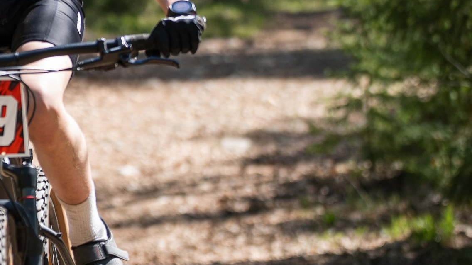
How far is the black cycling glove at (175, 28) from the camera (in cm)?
673.0
